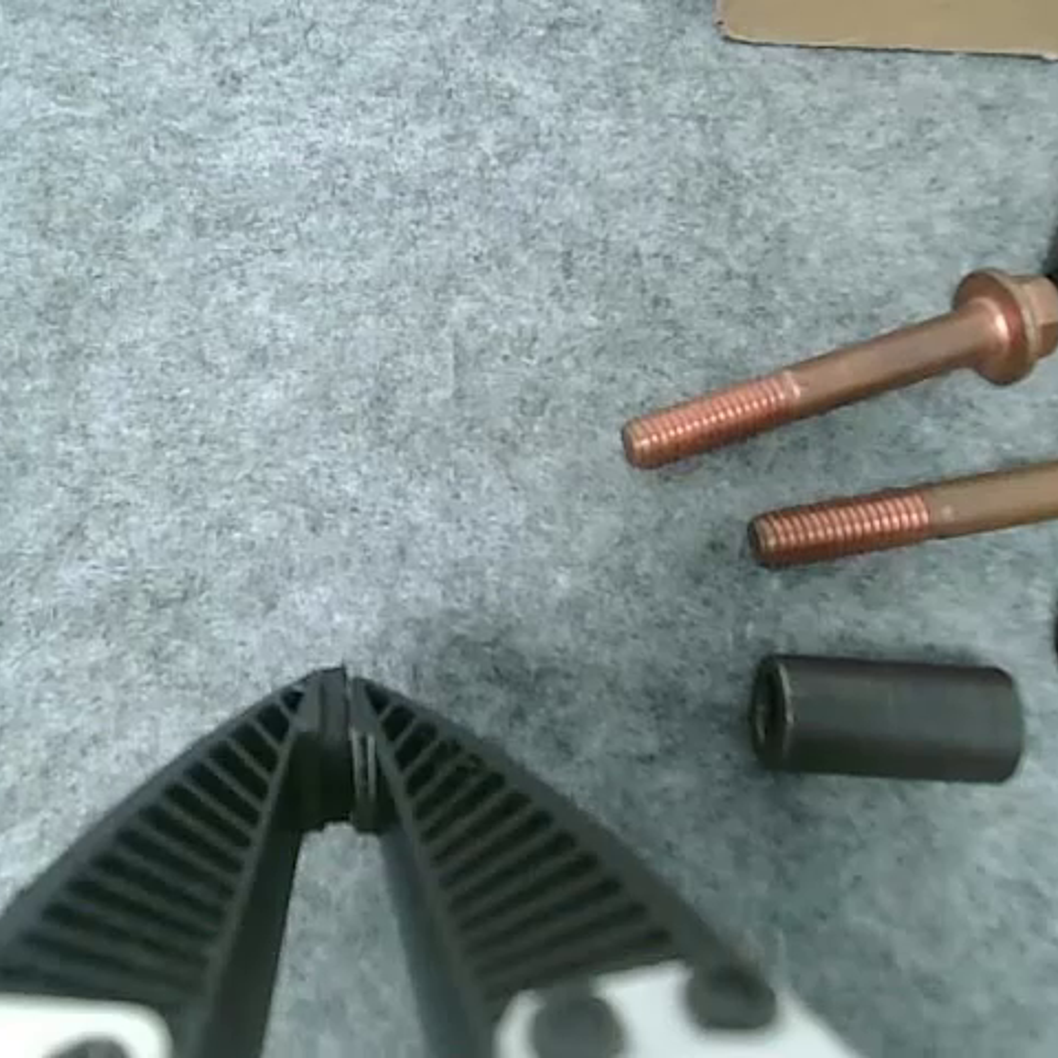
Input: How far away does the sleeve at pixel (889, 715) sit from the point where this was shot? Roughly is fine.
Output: Around 0.14 metres.
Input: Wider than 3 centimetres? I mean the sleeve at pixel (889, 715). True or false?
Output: false
